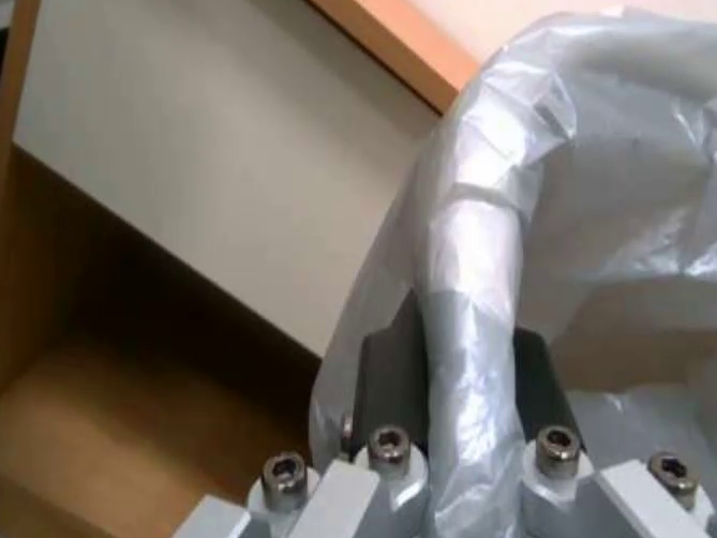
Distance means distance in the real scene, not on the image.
Query: How far would I have to move to get from the spot at pixel (x=224, y=469) to the spot at pixel (x=242, y=77) in a straight line? A rough figure will do.
Result: ~13 inches
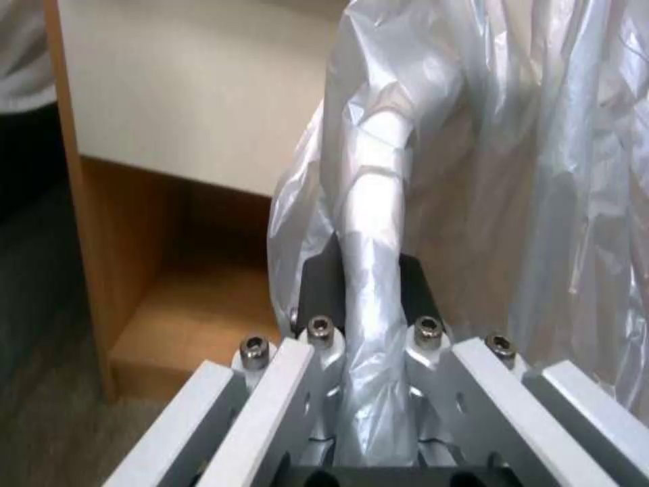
Query: How far would I have to move to get from the spot at pixel (x=78, y=413) to the spot at pixel (x=21, y=300) in a straight line? A rough figure will do.
Result: ~5 inches
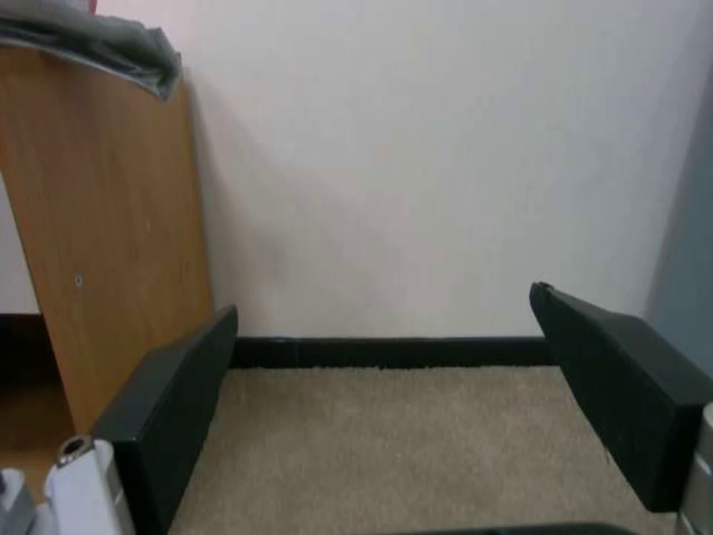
Query: How far would I have to move to get from the spot at pixel (x=555, y=484) to the spot at pixel (x=80, y=319) in a straight line? A rough figure will do.
Result: ~26 inches
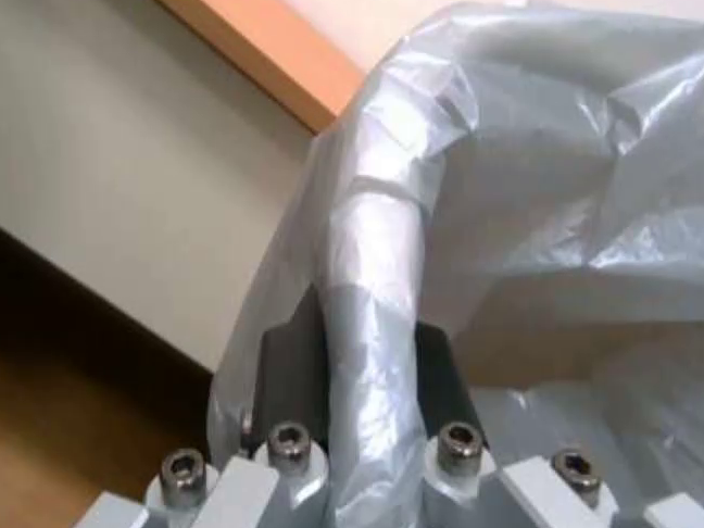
Query: How far would I have to move to get from the spot at pixel (x=558, y=50) to the spot at pixel (x=288, y=161) in a straight line? A rough figure will do.
Result: ~7 inches
